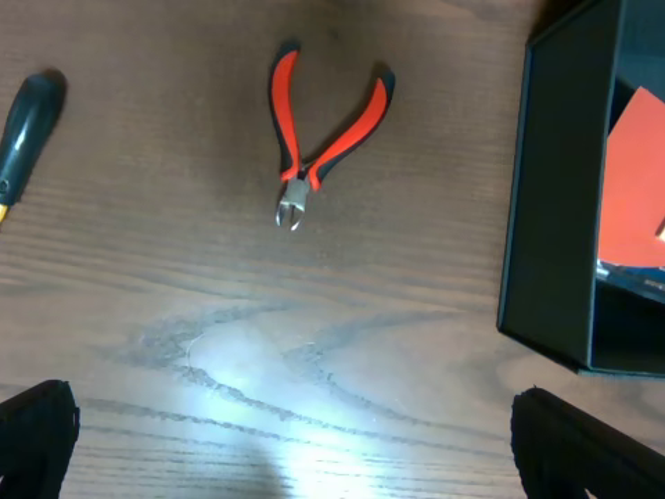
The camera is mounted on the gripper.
true distance the surface at 110,318 to the surface at 232,244: 0.087 meters
the surface at 205,125 depth: 0.265 meters
the surface at 110,318 range from camera: 0.264 meters
distance between the surface at 499,326 and the surface at 529,124: 0.125 meters
depth reading for the surface at 232,244: 0.271 meters
the surface at 359,178 distance to camera: 0.278 meters
the surface at 243,298 distance from lens: 0.273 meters
